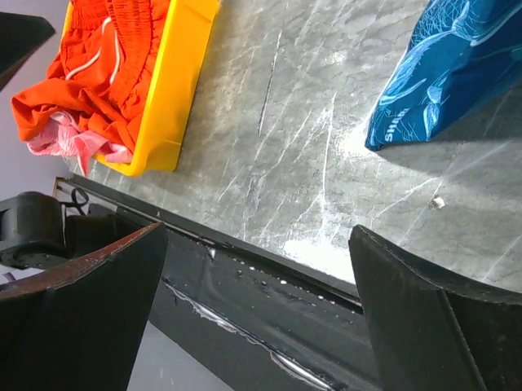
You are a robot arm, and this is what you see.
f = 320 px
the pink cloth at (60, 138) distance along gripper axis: 25.0 centimetres
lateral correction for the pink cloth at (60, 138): left
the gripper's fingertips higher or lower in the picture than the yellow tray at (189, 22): lower
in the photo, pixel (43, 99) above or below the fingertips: above
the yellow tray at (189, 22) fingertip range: 30.7 centimetres
